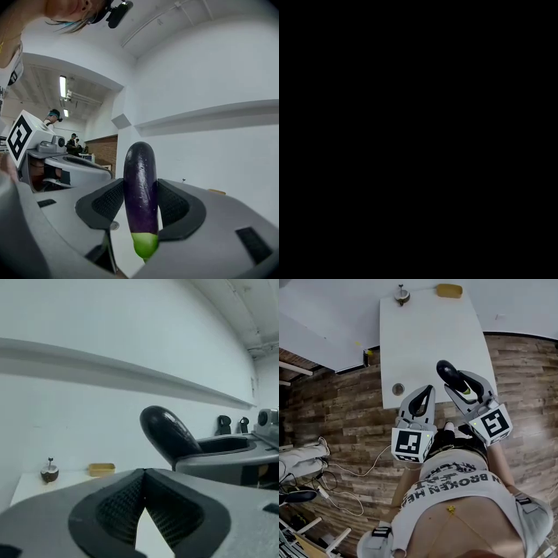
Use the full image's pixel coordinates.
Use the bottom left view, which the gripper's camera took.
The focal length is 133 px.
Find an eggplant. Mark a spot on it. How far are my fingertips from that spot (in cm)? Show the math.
Where the fingertips would meet: at (150, 464), depth: about 11.0 cm
Eggplant: at (165, 431), depth: about 13.1 cm
Ahead = object depth - fingertip depth = 13.1 - 11.0 = 2.1 cm
Right of the fingertips: about 1.6 cm
Down from the fingertips: about -2.5 cm
Total distance = sqrt(ahead^2 + right^2 + down^2) = sqrt(2.1^2 + 1.6^2 + (-2.5)^2) = 3.6 cm
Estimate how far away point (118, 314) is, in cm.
90.6
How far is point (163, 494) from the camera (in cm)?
7.8
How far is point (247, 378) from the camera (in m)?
2.889
